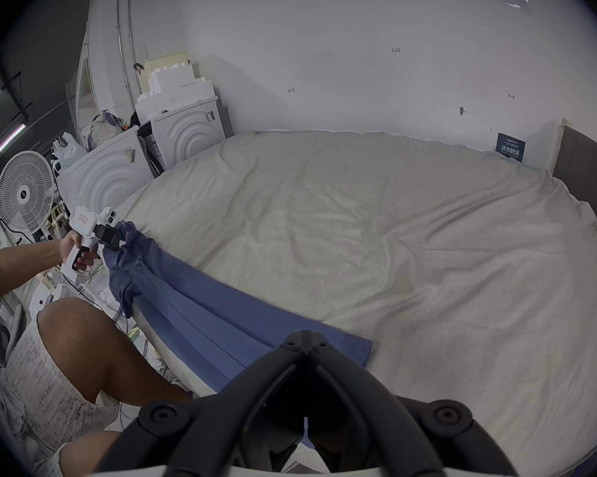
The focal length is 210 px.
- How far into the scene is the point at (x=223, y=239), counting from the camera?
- 0.405 metres
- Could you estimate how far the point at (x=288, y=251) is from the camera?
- 0.348 metres
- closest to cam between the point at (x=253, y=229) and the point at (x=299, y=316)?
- The point at (x=299, y=316)
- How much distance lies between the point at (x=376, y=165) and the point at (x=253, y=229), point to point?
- 0.406 metres
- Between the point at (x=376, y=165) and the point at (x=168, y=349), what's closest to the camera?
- The point at (x=168, y=349)
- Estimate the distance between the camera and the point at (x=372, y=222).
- 0.365 metres
